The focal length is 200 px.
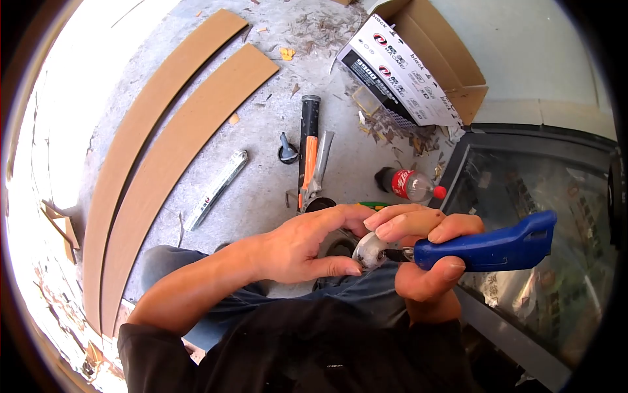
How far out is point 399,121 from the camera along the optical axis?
2.236 feet

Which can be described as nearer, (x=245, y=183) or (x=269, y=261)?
(x=269, y=261)

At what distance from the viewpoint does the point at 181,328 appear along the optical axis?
0.656 feet

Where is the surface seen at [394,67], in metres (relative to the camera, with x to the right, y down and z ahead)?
(0.209, -0.351, 0.429)

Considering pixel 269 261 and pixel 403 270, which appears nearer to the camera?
pixel 403 270

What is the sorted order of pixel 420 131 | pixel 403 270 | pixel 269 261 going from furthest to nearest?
pixel 420 131 → pixel 269 261 → pixel 403 270

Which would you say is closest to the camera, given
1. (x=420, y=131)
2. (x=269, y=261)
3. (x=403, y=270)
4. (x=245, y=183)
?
(x=403, y=270)

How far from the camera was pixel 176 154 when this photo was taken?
0.50m

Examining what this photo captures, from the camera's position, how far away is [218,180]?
0.55 meters

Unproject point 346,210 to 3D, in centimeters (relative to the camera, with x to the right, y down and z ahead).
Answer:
(3.3, 1.3, 21.8)

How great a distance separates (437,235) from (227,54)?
724mm

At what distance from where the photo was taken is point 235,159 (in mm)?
547

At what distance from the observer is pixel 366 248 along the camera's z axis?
0.665ft

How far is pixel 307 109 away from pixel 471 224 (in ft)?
1.79

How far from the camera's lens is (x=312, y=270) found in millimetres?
209

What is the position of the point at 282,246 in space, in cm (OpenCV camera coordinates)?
(-3.7, 5.2, 21.5)

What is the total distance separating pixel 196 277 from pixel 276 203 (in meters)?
0.44

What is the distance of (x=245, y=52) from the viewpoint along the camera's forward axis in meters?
0.48

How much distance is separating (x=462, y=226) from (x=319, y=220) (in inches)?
5.58

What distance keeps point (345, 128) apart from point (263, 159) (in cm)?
29.0

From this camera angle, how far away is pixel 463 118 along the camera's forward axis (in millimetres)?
424

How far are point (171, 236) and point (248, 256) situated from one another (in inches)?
21.78
